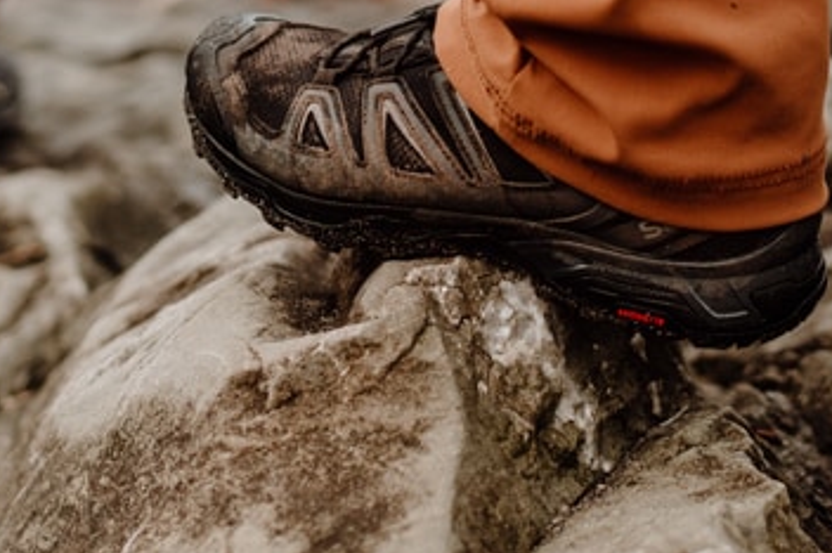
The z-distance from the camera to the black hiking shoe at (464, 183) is 80 cm.
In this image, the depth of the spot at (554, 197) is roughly 79 cm.
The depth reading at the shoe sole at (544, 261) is 80 cm.
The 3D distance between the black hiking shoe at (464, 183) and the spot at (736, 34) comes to 15 cm.
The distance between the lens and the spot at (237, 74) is 84 cm.
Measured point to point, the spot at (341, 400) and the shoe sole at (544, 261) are 11 cm apart.
